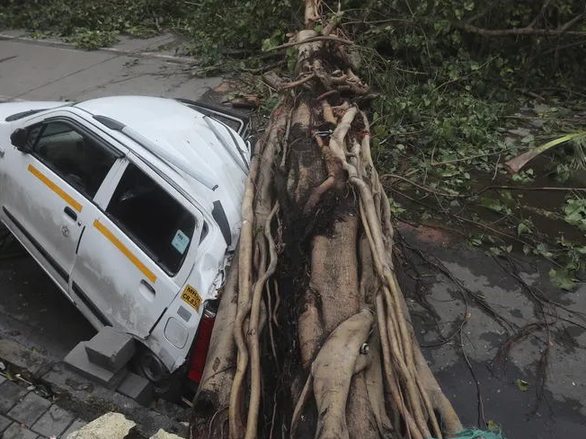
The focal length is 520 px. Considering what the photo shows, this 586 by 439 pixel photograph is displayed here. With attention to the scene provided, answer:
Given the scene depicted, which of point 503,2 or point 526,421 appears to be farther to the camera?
point 503,2

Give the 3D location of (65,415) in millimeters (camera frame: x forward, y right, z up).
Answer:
(3077, -1333, -1131)

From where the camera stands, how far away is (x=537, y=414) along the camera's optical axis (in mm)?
3425

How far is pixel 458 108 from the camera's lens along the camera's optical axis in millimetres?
6649

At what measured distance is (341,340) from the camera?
7.95 ft

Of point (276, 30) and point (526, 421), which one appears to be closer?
point (526, 421)

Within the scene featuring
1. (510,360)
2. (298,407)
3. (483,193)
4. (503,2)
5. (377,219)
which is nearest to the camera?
(298,407)

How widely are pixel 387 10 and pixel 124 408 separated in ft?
21.5

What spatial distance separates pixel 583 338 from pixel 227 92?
5744 millimetres

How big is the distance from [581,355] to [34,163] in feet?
13.8

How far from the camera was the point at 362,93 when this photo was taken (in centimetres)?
513

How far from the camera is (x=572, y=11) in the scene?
734 cm

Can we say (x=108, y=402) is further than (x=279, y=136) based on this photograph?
No

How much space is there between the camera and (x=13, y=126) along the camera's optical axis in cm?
412

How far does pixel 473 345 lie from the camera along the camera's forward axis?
386cm

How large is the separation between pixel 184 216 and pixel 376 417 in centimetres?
164

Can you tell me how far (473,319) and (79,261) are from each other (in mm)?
2911

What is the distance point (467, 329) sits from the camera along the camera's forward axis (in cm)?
397

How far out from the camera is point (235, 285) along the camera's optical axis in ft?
9.65

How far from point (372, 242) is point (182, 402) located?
5.34 ft

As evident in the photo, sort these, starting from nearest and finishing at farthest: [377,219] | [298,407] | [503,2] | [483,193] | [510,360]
[298,407], [377,219], [510,360], [483,193], [503,2]

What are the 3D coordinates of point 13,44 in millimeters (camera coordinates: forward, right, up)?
(10786, -6165, 3856)

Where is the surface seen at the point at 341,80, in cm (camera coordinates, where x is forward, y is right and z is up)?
(493, 47, 136)
